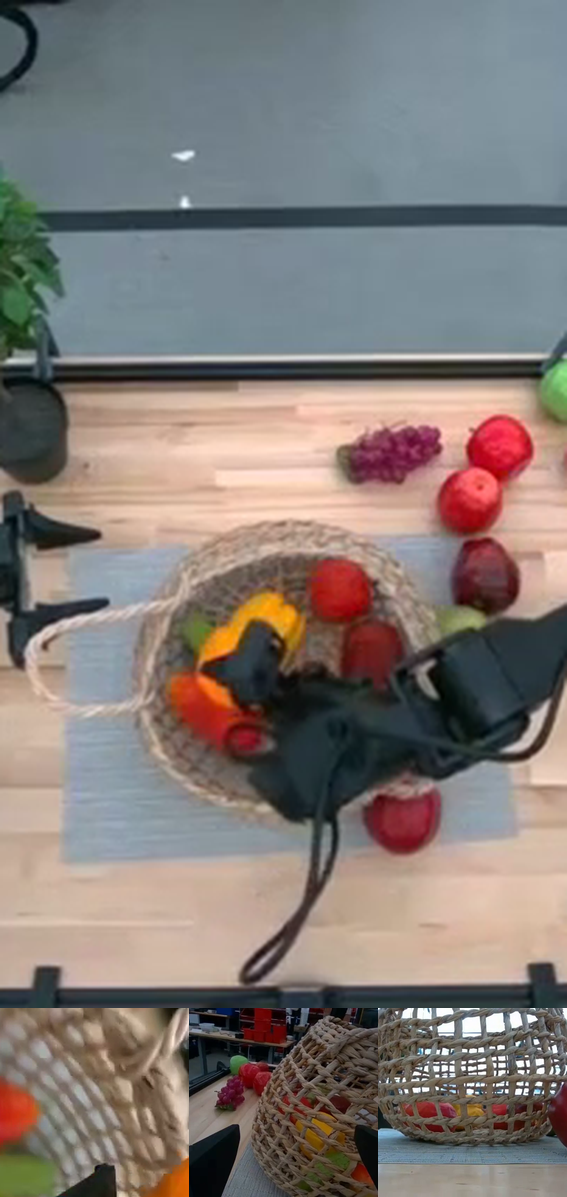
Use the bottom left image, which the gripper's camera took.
point (140,1031) observed depth:
0.190 m
measured depth of point (5,1072):
0.318 m
distance from camera to point (62,1165):
0.364 m
sensor-to-point (46,1180) distance:
0.343 m
depth at point (51,1090):
0.331 m
point (187,1184) depth (from camera):
0.080 m
point (145,1134) depth value:
0.257 m
